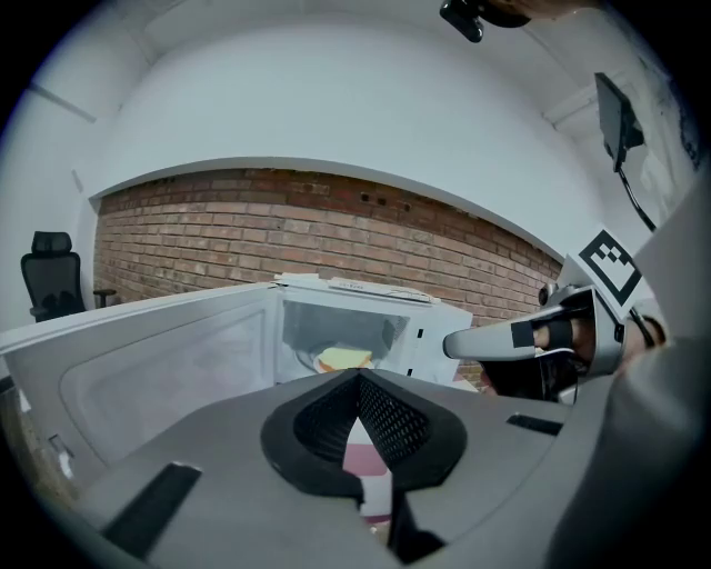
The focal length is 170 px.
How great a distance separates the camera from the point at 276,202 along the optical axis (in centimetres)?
64.2

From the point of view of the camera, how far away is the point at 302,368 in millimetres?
378

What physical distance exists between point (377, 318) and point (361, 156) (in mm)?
601

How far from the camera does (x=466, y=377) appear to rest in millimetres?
809

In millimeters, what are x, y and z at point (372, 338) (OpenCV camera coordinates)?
(62, 197, 595)

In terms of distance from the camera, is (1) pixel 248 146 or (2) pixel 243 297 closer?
(2) pixel 243 297

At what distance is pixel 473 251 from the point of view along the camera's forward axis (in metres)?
0.743

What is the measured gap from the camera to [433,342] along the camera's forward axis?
13.09 inches

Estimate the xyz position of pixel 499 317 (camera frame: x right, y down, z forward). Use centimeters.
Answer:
(84.4, 19.1, 80.0)

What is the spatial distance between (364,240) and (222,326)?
1.982 ft

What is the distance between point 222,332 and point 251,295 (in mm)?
72

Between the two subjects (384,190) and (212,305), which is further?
(384,190)

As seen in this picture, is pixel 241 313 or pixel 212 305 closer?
pixel 212 305

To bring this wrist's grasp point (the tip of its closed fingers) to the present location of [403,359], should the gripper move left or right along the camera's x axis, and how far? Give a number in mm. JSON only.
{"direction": "right", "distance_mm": 105}

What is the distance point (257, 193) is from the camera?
0.628 m

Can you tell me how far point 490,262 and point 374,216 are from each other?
0.672m

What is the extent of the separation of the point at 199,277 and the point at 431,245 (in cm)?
111.0

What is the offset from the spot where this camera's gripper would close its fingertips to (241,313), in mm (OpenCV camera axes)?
(-173, -11, 105)

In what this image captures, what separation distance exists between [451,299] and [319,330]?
0.630 metres

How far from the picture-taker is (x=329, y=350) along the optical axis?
0.428 m

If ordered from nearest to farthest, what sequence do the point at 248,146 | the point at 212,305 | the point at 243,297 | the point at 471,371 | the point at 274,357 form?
the point at 212,305 → the point at 243,297 → the point at 274,357 → the point at 248,146 → the point at 471,371

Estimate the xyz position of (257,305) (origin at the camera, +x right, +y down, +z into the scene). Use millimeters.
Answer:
(-162, 33, 252)

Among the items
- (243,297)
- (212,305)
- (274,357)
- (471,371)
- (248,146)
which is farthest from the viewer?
(471,371)

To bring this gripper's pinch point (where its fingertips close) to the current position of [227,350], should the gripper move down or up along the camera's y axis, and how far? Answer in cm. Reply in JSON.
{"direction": "down", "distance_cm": 3.7}

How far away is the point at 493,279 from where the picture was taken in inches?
30.36

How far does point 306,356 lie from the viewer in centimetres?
43.1

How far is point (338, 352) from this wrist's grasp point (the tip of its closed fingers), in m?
0.344
